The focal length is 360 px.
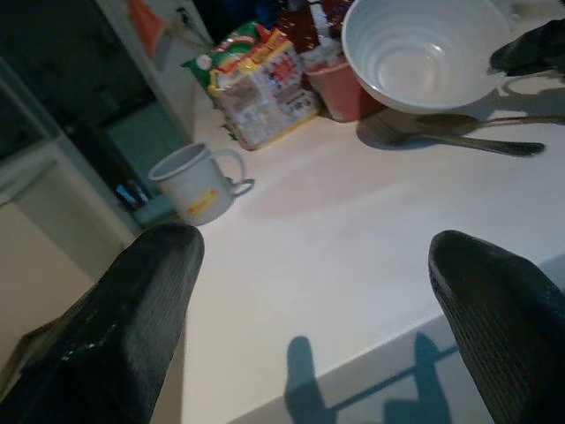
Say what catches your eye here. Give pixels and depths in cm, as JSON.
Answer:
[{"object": "spoon", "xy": [476, 123], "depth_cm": 35.4}, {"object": "red tub", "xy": [339, 84], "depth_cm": 47.0}]

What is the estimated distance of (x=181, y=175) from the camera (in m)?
0.411

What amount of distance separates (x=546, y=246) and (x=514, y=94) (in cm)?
22.8

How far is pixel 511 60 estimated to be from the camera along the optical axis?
0.313 metres

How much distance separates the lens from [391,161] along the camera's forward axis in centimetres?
37.5

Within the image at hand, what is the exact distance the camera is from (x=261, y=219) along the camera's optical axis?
396 millimetres

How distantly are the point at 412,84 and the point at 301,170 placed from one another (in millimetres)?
160

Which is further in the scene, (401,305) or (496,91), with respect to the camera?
(496,91)

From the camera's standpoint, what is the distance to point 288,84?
1.790ft

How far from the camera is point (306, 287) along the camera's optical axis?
279 mm

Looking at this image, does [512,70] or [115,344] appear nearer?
[115,344]

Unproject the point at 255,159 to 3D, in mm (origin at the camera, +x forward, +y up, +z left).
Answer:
(550, 79, 46)

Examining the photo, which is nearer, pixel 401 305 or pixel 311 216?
pixel 401 305

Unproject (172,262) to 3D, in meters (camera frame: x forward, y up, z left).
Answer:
(0.080, -0.011, 0.025)

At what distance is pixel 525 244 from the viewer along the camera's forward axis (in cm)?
22.4

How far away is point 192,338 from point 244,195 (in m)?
0.217

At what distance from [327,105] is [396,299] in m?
0.350

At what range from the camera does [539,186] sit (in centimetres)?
25.6
